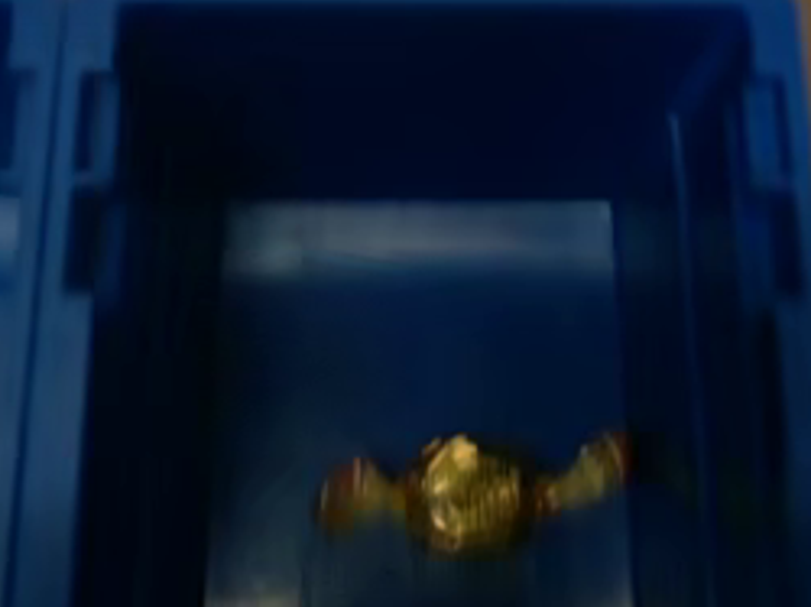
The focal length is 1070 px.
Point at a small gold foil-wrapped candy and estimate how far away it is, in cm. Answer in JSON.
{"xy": [465, 498], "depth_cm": 19.5}
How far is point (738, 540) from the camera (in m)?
0.143
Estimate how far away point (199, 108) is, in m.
0.174
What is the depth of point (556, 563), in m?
0.197
